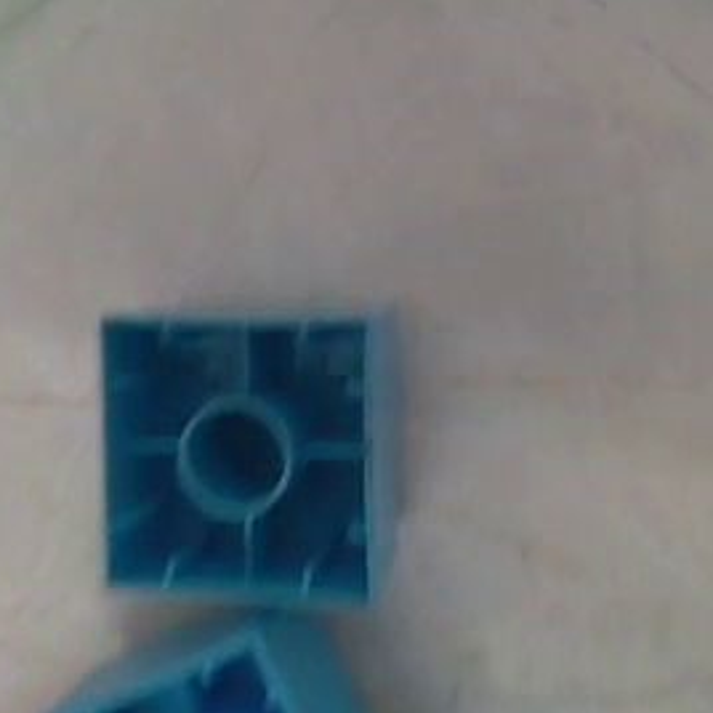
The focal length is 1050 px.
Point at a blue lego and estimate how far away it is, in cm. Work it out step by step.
Position in the image: (251, 421)
Opposite edges: (251, 315), (251, 599)
Size in pixels = 599 - 315 = 284 px
True size: about 3.2 cm
Depth = focal length * true size / size in pixels = 1050 * 3.2 / 284 = 11.8 cm
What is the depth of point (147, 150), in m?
0.143
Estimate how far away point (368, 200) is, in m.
0.136
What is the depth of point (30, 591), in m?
0.147
